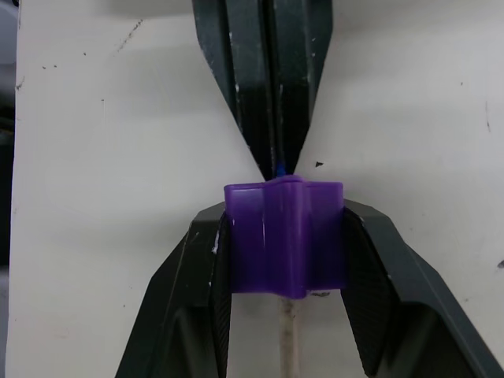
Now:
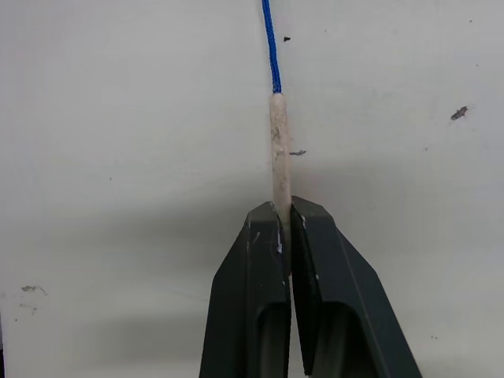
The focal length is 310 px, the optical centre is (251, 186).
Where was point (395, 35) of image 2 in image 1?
[439, 162]
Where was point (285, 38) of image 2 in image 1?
[318, 162]
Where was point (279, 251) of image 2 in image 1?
on the gripper
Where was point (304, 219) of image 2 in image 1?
on the gripper
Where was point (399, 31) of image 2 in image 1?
[443, 159]
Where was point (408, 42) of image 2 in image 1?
[452, 172]
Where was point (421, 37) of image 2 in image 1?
[468, 166]
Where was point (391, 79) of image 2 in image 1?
[431, 213]
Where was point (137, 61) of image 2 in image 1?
[163, 173]
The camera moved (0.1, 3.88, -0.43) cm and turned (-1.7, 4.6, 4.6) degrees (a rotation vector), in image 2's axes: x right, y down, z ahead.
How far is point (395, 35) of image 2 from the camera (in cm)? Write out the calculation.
In image 1: (439, 162)
Lens distortion: small
Without the rotation = (439, 162) rotated by (1.7, -4.6, -4.6) degrees = (404, 141)
Disparity in y = 141 - 35 = 106 px
Pixels from centre = 141 - 186 = -45 px
Depth = (focal length · move down - pixels from centre · move ahead) / disparity = (310 · 3.88 - (-45) · (-0.43)) / 106 = (1202.8 - 19.35) / 106 = 1183.45 / 106 = 11.2 cm
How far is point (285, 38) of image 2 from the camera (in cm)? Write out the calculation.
In image 1: (318, 162)
Lens distortion: small
Without the rotation = (318, 162) rotated by (1.7, -4.6, -4.6) degrees = (290, 149)
Disparity in y = 149 - 38 = 111 px
Pixels from centre = 149 - 186 = -37 px
Depth = (focal length · move down - pixels from centre · move ahead) / disparity = (310 · 3.88 - (-37) · (-0.43)) / 111 = (1202.8 - 15.91) / 111 = 1186.89 / 111 = 10.7 cm
